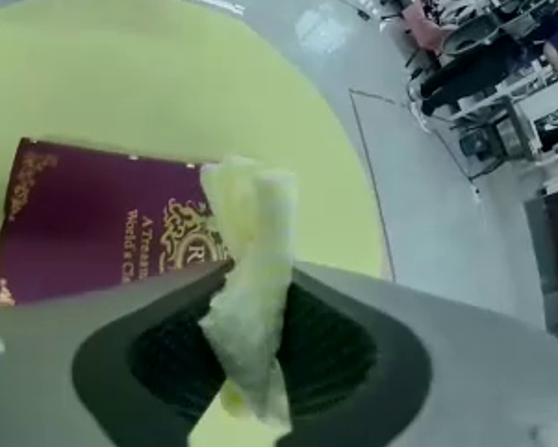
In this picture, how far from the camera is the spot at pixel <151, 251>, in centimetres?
20.3 centimetres, roughly.
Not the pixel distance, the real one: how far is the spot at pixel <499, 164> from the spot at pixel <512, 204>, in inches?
Estimated: 23.6 inches.
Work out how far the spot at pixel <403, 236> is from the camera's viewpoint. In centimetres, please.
Close to 165.4 centimetres.
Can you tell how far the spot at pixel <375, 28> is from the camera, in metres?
I'd say 2.041 metres.
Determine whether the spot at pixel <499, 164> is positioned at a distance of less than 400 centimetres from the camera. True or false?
True
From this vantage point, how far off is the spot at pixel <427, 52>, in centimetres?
About 251.1 centimetres.
